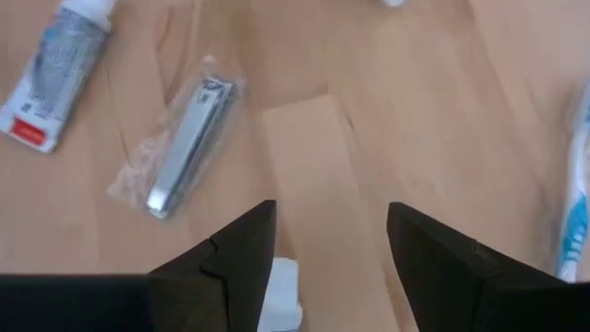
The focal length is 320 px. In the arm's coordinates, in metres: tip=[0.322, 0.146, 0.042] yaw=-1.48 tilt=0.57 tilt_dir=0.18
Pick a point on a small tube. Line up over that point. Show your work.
Small tube: pixel (35, 111)
Going straight down, the gripper lands at: (336, 216)
Offset right in the picture ~ -0.161 m
Offset up in the picture ~ 0.055 m
Picture right, in the arm's axes = (cos(yaw), sin(yaw)) = (cos(-1.48), sin(-1.48)) = (0.091, -0.996)
Picture up, in the arm's axes = (-sin(yaw), cos(yaw)) = (0.996, 0.091)
Move = offset right * picture right + offset up * picture up = -0.161 * (0.091, -0.996) + 0.055 * (0.996, 0.091) = (0.040, 0.165) m
New position = tip + move = (0.322, 0.146) + (0.040, 0.165) = (0.362, 0.311) m
Distance to move = sqrt(0.040**2 + 0.165**2) = 0.170 m
Lined up before moving (within 0.02 m)? 0.170 >= 0.02, so no
